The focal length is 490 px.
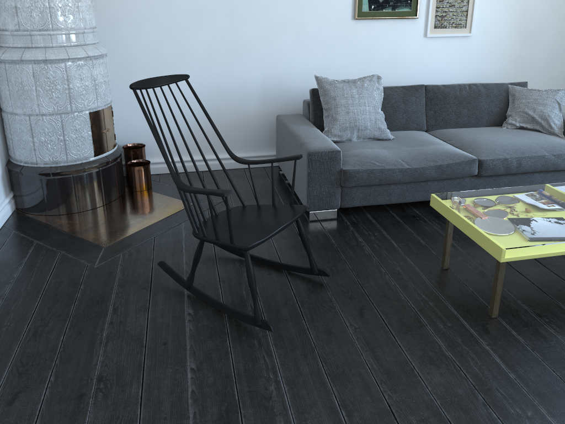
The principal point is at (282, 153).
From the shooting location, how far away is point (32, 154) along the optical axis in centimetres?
313

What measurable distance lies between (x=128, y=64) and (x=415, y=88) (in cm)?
225

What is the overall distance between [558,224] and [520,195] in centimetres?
115

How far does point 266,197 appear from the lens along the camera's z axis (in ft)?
11.6

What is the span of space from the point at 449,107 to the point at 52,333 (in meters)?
3.18

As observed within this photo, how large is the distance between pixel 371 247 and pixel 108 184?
1.86 m

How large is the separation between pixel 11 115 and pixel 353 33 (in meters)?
2.59

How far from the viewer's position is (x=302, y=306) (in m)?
2.29

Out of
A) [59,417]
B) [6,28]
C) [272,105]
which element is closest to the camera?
[59,417]

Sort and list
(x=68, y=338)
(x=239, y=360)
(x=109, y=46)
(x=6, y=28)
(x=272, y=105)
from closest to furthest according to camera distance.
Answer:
(x=239, y=360), (x=68, y=338), (x=6, y=28), (x=109, y=46), (x=272, y=105)

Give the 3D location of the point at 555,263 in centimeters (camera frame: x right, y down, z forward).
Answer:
(149, 60, 265)

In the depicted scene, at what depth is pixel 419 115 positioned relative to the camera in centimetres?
389

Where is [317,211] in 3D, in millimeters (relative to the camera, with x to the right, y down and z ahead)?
(226, 373, 3140)

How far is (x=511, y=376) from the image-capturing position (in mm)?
1863

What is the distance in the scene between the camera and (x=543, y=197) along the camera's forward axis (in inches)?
421

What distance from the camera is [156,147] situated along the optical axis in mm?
3952

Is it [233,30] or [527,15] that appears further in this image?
[527,15]

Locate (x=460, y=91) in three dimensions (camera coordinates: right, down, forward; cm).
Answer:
(144, -50, 394)

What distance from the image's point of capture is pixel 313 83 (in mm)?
4062

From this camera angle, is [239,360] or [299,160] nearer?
[239,360]

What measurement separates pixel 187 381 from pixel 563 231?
10.1m

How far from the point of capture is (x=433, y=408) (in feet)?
5.63
